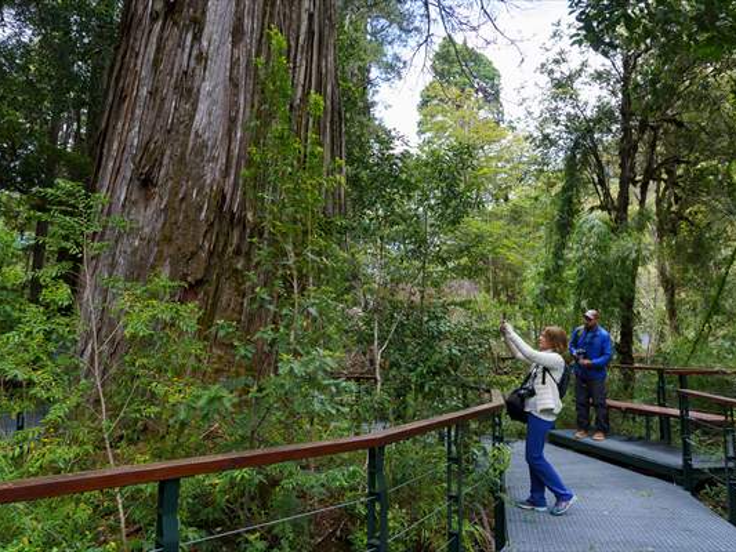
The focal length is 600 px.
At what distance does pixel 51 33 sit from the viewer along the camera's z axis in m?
8.54

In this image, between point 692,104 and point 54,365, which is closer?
point 54,365

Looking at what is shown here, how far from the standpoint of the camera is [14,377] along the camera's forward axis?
2117mm

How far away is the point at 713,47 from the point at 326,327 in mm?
3183

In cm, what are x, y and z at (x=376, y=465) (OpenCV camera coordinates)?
(3, 73, 231)

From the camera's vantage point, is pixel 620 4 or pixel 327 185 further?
pixel 620 4

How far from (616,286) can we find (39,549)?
31.8 feet

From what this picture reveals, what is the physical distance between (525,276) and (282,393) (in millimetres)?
13106

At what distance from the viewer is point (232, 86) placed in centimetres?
400

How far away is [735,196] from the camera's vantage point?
31.8ft

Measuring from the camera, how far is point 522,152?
1965 cm

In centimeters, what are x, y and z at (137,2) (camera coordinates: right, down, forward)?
(-168, -200, 446)

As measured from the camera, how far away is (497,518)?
12.9 ft

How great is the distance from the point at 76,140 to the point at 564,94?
883 centimetres

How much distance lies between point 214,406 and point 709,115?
33.3ft

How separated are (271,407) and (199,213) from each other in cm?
163

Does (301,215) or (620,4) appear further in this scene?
(620,4)

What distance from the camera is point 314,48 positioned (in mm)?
4618

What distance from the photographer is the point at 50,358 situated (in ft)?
7.77

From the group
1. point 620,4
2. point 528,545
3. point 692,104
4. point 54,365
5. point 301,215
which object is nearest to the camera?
point 54,365

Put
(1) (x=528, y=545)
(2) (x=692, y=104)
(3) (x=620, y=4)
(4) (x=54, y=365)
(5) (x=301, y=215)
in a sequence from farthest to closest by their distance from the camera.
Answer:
(2) (x=692, y=104)
(3) (x=620, y=4)
(1) (x=528, y=545)
(5) (x=301, y=215)
(4) (x=54, y=365)

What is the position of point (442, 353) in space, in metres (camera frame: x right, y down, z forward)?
(0.61, 0.64, 4.92)

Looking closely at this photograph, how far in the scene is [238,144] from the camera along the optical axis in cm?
392
